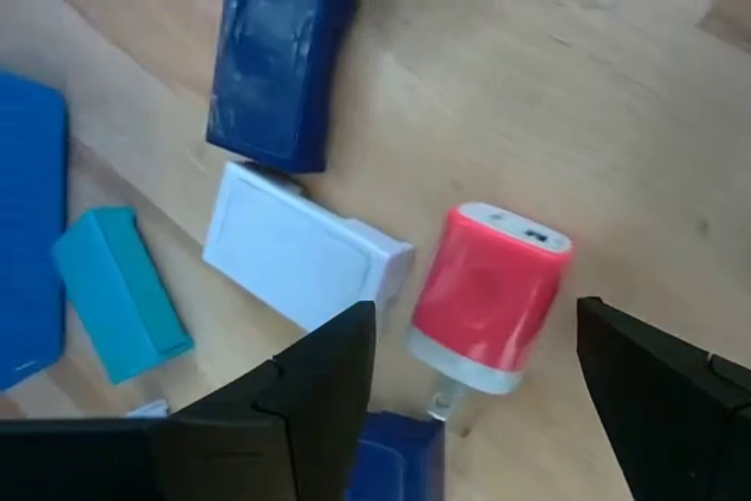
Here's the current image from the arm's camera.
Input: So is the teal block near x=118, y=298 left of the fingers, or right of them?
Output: Left, as far as I can tell.
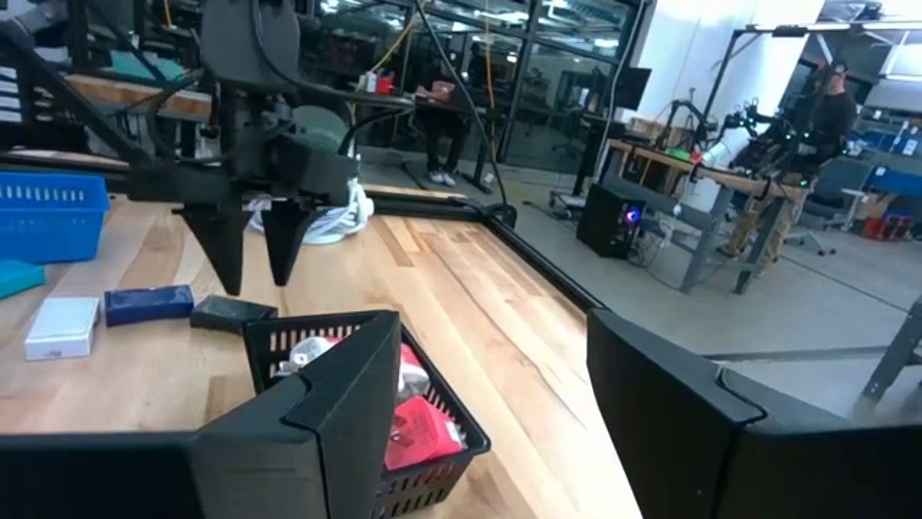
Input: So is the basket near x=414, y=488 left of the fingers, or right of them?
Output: Left, as far as I can tell.
